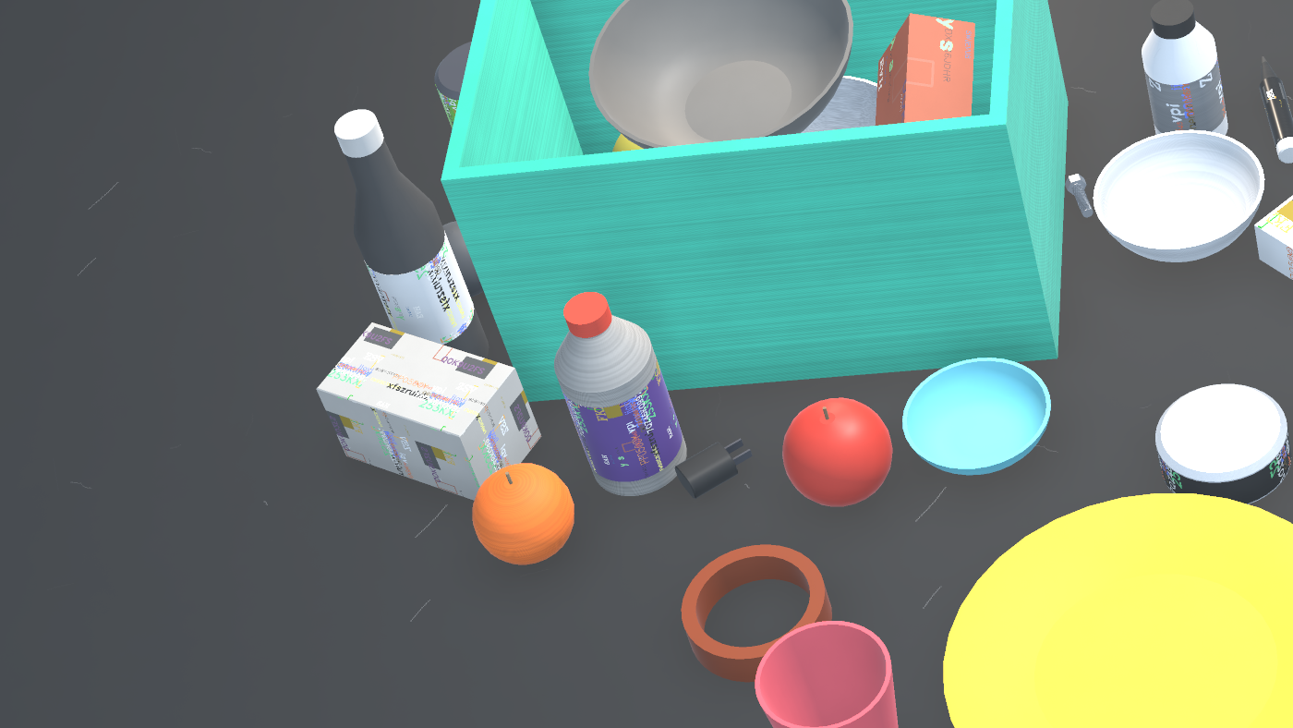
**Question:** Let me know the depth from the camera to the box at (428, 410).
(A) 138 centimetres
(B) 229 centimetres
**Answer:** (B)

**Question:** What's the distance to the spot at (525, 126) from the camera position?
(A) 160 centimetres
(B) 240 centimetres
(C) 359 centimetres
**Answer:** (B)

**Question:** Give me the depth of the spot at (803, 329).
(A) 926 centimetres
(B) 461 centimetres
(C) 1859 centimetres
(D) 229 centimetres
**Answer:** (D)

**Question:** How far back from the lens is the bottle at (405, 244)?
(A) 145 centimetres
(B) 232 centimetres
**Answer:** (B)

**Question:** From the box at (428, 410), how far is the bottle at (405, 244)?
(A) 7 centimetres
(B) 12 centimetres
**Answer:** (B)

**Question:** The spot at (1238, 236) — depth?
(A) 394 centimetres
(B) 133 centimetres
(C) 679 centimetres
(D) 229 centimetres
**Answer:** (D)

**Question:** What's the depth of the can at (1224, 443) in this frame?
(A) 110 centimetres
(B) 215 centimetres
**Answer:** (B)

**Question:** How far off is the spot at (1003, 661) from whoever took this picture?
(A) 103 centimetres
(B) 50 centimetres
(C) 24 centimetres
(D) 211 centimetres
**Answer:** (D)

